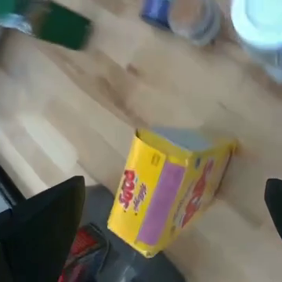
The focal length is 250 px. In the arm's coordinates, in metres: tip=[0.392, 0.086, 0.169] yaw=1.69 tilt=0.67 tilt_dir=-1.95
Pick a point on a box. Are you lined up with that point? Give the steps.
Box: at (170, 188)
Spot straight below the gripper: (260, 157)
Gap right in the image ≈ -0.023 m
Gap up in the image ≈ -0.009 m
Image right, in the arm's axes = (cos(yaw), sin(yaw)) = (cos(1.69), sin(1.69)) = (-0.119, 0.993)
Image up, in the arm's axes = (-sin(yaw), cos(yaw)) = (-0.993, -0.119)
Move = gap right × image right + gap up × image up = -0.023 × (-0.119, 0.993) + (-0.009) × (-0.993, -0.119) = (0.012, -0.022) m
Goal = tip + move = (0.392, 0.086) + (0.012, -0.022) = (0.404, 0.064) m
Distance to move = √(0.012² + (-0.022)²) = 0.025 m
Lined up (within 0.02 m)? 0.025 ≥ 0.02, so no
